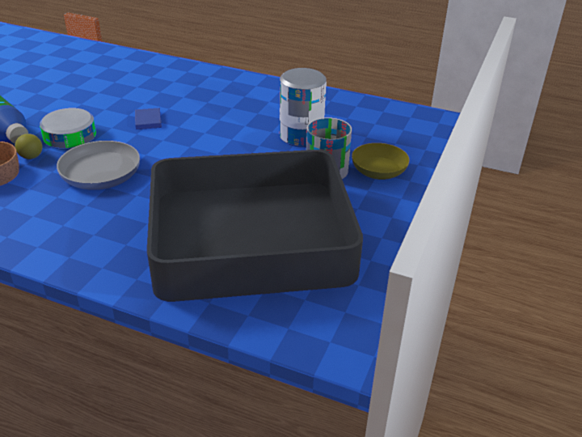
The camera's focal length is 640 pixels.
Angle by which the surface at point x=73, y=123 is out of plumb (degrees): 90
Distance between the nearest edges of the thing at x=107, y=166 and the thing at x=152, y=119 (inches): 3
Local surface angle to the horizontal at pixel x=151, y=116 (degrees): 0
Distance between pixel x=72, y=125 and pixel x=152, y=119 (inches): 5
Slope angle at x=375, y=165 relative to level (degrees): 0
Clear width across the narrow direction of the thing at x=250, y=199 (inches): 9
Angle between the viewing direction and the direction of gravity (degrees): 53
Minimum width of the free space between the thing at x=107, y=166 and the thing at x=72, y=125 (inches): 1
